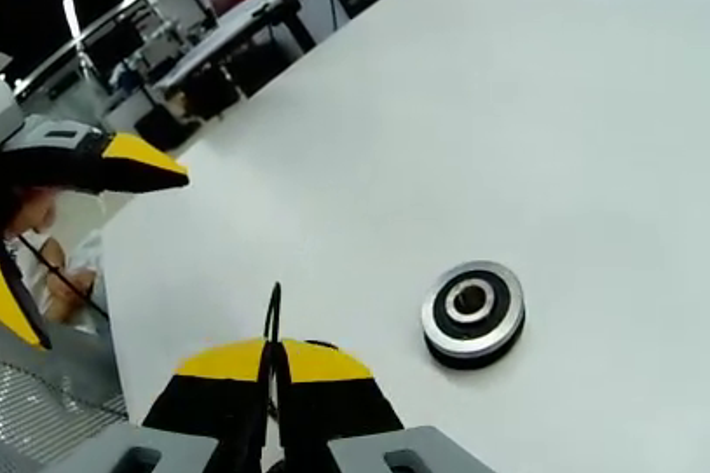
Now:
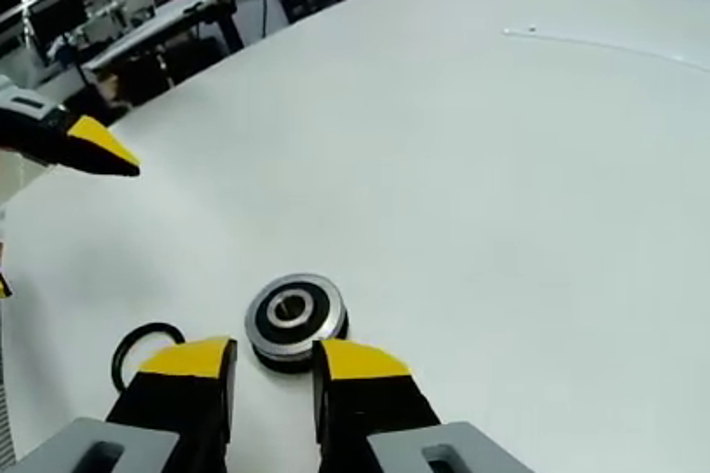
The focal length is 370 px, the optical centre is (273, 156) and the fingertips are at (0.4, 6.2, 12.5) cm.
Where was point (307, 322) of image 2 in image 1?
[489, 314]
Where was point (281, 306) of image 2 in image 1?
[459, 298]
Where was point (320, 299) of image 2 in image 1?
[499, 288]
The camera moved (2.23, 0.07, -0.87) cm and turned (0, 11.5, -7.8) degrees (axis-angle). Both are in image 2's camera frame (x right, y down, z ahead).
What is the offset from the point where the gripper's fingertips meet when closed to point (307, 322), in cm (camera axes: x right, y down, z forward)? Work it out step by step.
In image 1: (489, 314)
Lens distortion: too large to triangulate
Estimated depth ≈ 13.1 cm
Right of the camera ≈ 1.3 cm
Down from the camera ≈ 6.3 cm
Offset = (right, down, depth) − fingertips = (1.3, 6.3, 13.1) − (0.4, 6.2, 12.5) = (0.9, 0.1, 0.6) cm
Between the fingers? maybe
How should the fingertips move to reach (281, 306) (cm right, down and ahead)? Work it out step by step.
In image 1: (459, 298)
Lens distortion: too large to triangulate
Estimated depth ≈ 14.2 cm
Right of the camera ≈ 0.4 cm
Down from the camera ≈ 6.1 cm
Offset = (right, down, depth) − fingertips = (0.4, 6.1, 14.2) − (0.4, 6.2, 12.5) = (0.0, -0.1, 1.7) cm
Between the fingers? no
